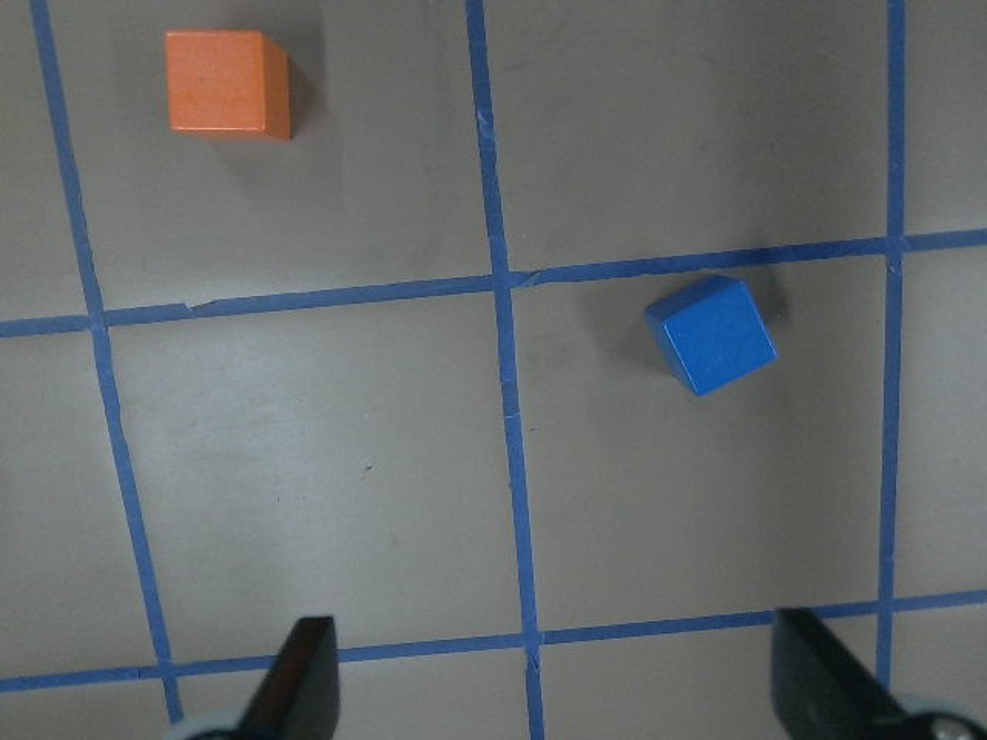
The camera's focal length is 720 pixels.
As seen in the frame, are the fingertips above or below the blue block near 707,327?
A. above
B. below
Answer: B. below
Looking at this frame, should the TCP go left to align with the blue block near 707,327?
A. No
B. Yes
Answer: A. No
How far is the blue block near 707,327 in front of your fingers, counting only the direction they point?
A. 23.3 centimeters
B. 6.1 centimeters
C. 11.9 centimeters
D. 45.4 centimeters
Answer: A. 23.3 centimeters
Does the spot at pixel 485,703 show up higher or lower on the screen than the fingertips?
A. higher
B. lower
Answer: B. lower
